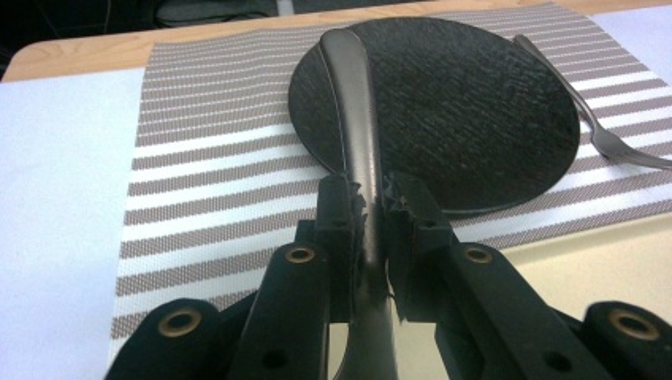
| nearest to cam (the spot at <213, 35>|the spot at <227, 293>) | the spot at <227, 293> |
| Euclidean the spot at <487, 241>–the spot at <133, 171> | 23.9 centimetres |
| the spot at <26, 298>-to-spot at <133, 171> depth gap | 5.0 centimetres |
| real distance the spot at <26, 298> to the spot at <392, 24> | 32.7 centimetres |
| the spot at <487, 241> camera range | 21.1 centimetres |
